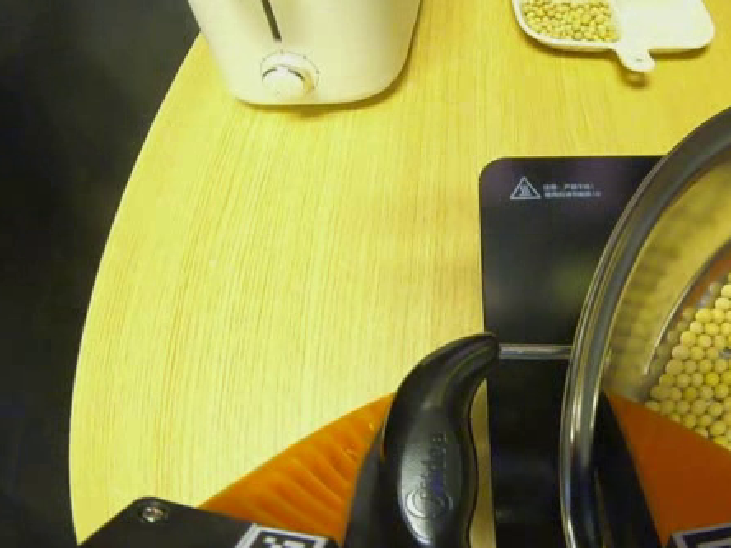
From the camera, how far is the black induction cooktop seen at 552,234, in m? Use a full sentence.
The black induction cooktop seen at 552,234 has a depth from the camera of 0.213 m.
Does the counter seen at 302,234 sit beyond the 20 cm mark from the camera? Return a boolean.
true
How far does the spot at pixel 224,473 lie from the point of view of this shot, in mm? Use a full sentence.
The camera is separated from the spot at pixel 224,473 by 242 mm.
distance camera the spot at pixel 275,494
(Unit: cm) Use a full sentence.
From the lens, the spot at pixel 275,494 is about 10.5 cm away.
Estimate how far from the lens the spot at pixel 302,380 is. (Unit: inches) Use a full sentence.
The spot at pixel 302,380 appears at a camera distance of 10.0 in.
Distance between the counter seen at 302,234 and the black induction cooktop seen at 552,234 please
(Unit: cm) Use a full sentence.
Going straight from the counter seen at 302,234 to the black induction cooktop seen at 552,234 covers 13.6 cm.
